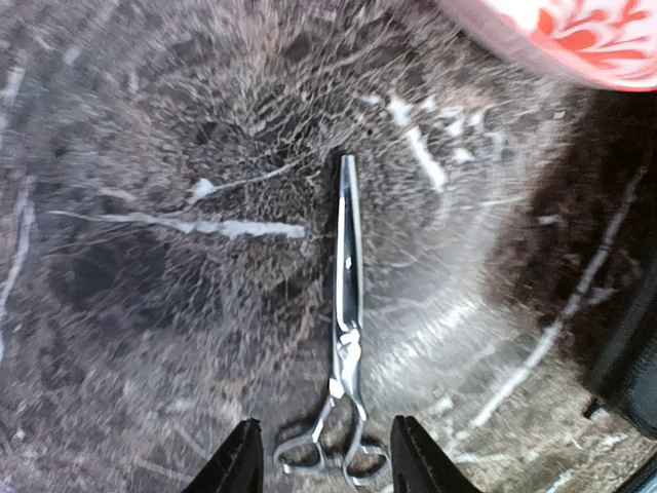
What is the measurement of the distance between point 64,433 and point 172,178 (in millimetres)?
172

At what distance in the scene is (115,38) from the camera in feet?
0.38

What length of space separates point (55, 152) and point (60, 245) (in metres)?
0.04

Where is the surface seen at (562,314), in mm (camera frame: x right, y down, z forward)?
(114, 31, 137)

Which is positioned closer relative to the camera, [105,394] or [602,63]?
[602,63]

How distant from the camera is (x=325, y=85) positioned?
120 mm

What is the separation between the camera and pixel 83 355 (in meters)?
0.14

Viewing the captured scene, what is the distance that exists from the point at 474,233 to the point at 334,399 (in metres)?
0.09

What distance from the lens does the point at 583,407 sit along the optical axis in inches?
5.83

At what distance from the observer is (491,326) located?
0.14 m

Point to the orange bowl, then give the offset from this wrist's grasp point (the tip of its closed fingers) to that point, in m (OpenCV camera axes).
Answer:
(576,31), offset (0.097, -0.138, 0.001)

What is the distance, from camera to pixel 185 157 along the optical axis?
4.91 inches

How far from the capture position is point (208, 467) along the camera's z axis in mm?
65

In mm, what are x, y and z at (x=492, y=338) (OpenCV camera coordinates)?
(76, 40, 139)

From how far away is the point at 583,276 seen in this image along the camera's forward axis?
0.438ft

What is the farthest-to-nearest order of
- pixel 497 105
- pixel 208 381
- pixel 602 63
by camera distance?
pixel 208 381 > pixel 497 105 > pixel 602 63

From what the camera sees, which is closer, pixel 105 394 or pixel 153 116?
pixel 153 116

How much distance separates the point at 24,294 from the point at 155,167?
104 mm
